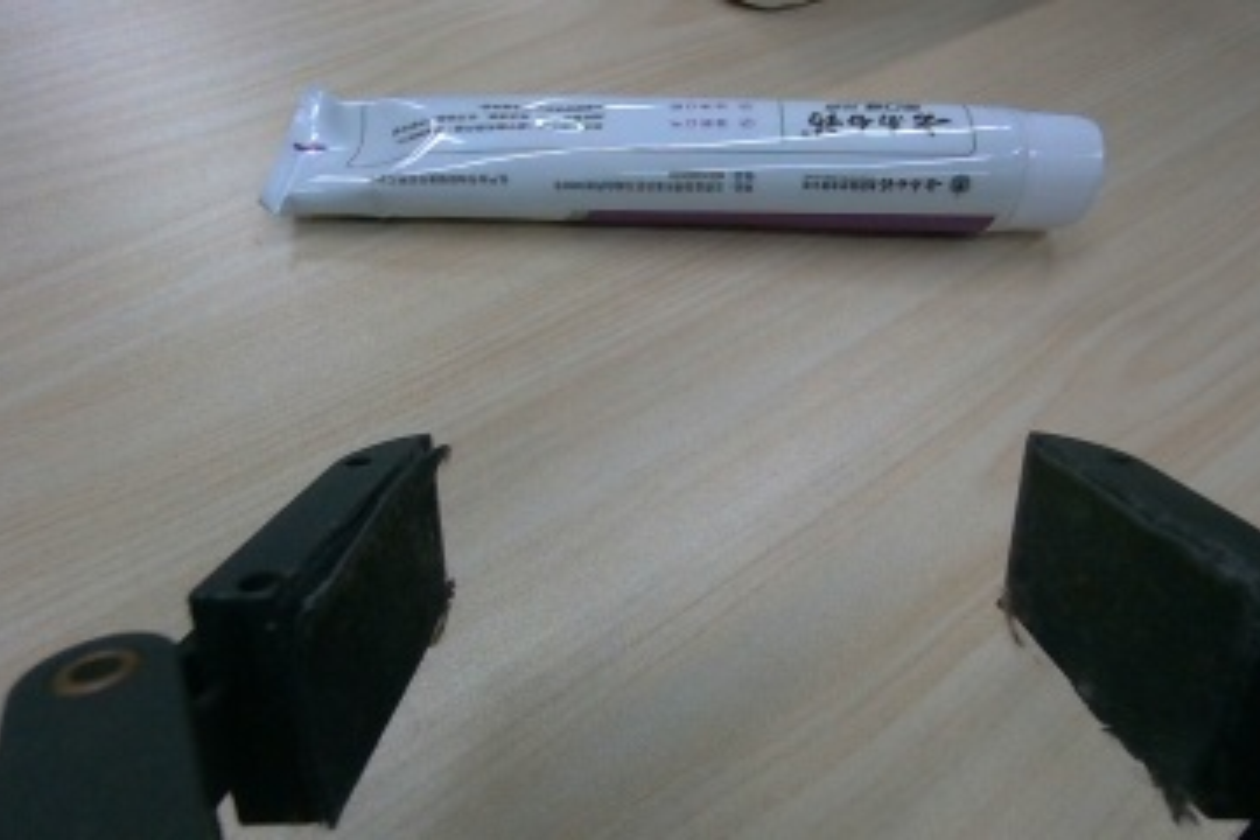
<question>how long is the toothpaste tube at (680, 162)
In inches, please. Roughly is fine.</question>
<answer>8</answer>
<question>How far is the toothpaste tube at (680, 162) from me, looking through this camera? In inches, please. Roughly is fine.</question>
<answer>7</answer>
